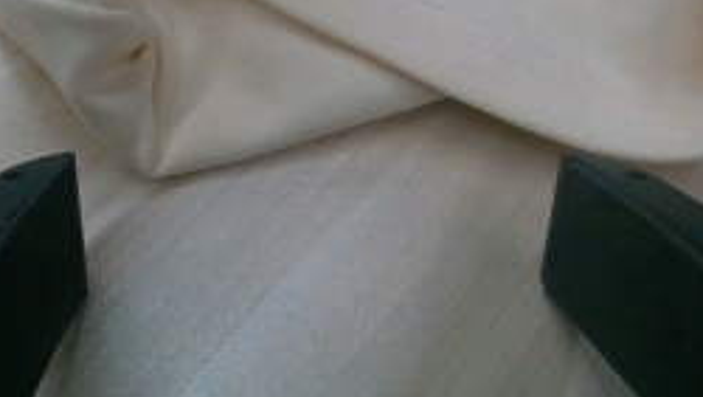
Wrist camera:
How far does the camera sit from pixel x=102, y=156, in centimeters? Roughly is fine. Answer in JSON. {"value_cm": 11}
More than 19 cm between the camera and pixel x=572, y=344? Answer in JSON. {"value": false}
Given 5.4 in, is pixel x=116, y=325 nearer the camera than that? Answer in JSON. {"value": true}
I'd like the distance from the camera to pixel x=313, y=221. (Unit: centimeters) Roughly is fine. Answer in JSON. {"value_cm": 11}
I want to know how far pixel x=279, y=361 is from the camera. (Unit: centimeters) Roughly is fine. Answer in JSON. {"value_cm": 9}
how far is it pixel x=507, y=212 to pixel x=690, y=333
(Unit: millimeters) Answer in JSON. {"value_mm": 44}
